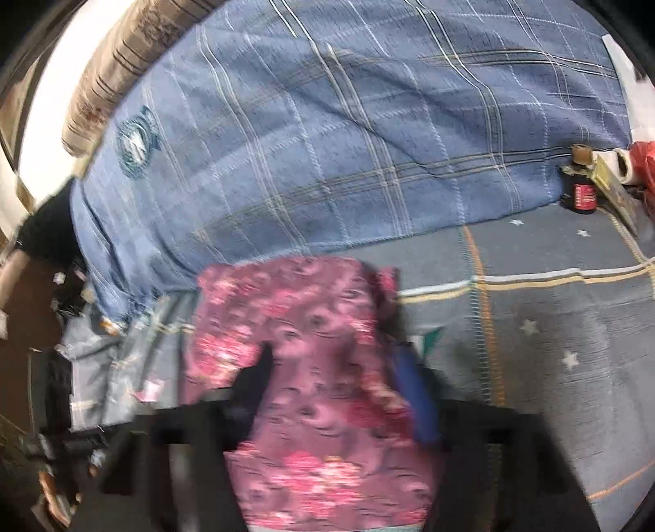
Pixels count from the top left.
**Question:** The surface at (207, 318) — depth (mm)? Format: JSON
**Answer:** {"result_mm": 261}

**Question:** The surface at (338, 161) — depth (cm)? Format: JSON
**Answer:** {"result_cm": 26.5}

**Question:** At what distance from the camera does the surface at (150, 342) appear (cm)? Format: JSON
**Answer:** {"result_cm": 38.9}

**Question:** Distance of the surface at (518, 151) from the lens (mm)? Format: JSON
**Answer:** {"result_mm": 217}

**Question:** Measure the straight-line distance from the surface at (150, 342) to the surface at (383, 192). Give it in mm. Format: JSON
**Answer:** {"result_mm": 483}

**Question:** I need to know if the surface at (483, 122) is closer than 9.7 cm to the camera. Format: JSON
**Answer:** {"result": false}

